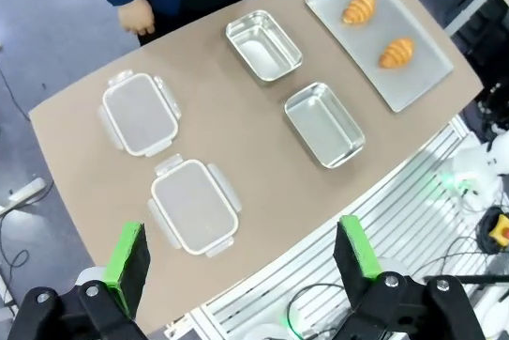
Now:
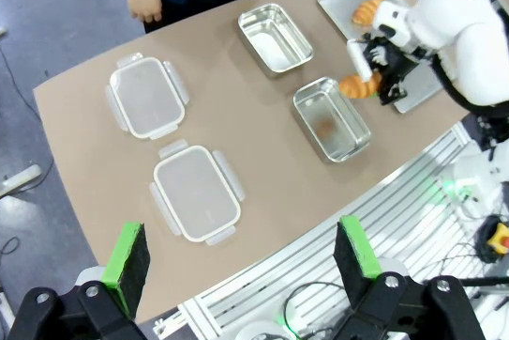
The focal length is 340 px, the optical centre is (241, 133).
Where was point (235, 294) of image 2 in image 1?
[239, 300]
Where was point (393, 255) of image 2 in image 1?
[392, 254]
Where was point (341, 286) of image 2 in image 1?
[342, 287]
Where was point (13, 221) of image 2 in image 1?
[21, 234]
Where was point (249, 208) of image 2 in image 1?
[246, 219]
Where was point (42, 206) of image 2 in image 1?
[49, 218]
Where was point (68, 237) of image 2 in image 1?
[76, 247]
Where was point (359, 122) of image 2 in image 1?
[352, 125]
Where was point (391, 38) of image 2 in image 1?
moved
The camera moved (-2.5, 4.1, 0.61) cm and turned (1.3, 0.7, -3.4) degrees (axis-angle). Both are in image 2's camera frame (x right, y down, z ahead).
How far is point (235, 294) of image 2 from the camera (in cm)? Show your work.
Match in image 1: (239, 300)
Lens distortion: too large to triangulate
Depth: about 76.4 cm
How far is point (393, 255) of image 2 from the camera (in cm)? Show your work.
Match in image 1: (392, 254)
Lens distortion: too large to triangulate
Depth: about 84.2 cm
